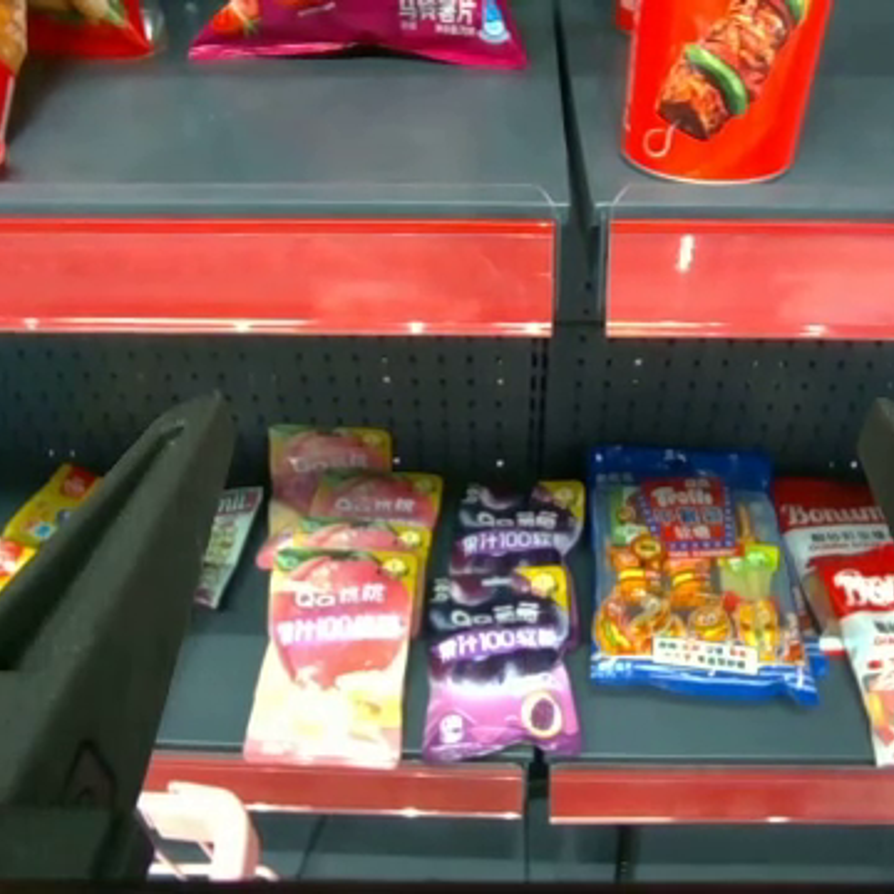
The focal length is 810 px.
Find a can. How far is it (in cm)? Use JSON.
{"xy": [721, 50], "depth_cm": 26.4}
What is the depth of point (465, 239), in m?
0.28
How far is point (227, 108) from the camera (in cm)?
35.5
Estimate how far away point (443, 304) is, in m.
0.28
